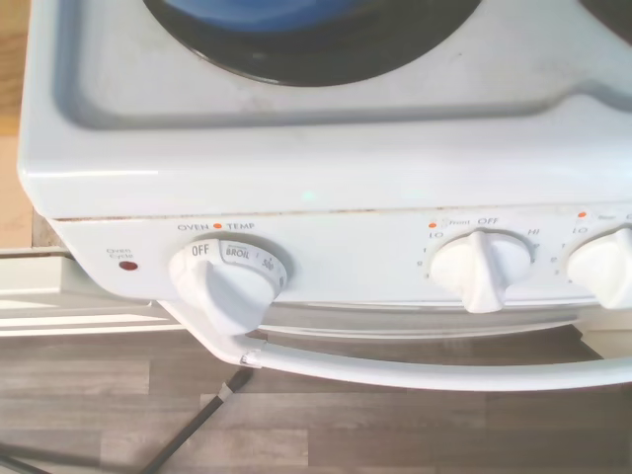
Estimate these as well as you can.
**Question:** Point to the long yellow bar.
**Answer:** not visible

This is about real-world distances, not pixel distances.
**Question:** Length of the straight line joining the spot at pixel column 206, row 228 and the spot at pixel column 226, row 212? Write numbers in words.
**Answer:** two centimetres

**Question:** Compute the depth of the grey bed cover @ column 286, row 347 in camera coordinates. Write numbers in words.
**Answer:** not in this picture

**Question:** What's the z-distance of the oven temperature knob from the camera? Write numbers in words.
**Answer:** twenty-nine centimetres

